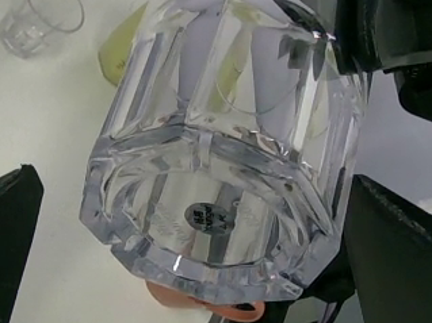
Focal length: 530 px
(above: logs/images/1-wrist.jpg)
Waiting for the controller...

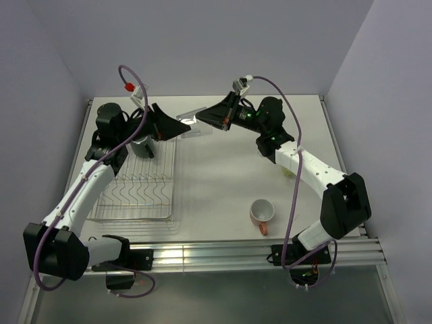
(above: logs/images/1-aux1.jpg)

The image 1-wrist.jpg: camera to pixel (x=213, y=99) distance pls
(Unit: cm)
12.2 centimeters.
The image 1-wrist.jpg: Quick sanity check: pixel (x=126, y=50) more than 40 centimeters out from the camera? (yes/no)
yes
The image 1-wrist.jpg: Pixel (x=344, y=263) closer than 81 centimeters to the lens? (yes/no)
yes
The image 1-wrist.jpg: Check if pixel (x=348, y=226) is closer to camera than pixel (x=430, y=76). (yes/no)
yes
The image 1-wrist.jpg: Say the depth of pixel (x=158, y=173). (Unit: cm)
Estimated at 12.7 centimeters.
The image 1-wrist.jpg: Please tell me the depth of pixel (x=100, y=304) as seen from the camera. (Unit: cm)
Roughly 50.3 centimeters.
